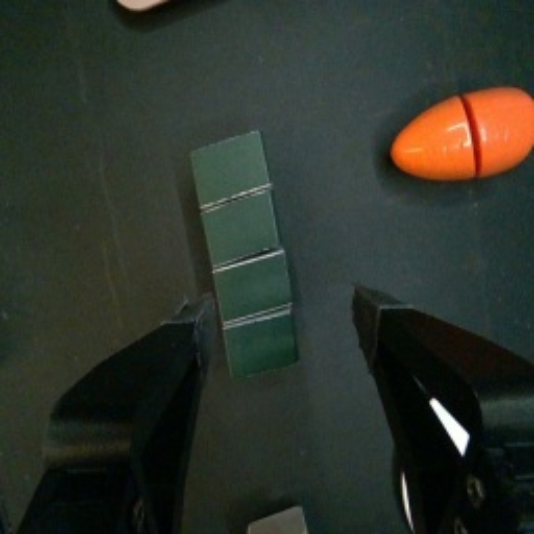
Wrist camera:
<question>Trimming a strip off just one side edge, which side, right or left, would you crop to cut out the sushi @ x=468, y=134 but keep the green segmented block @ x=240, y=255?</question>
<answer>Right</answer>
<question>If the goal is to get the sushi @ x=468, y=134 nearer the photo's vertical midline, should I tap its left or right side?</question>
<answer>Right</answer>
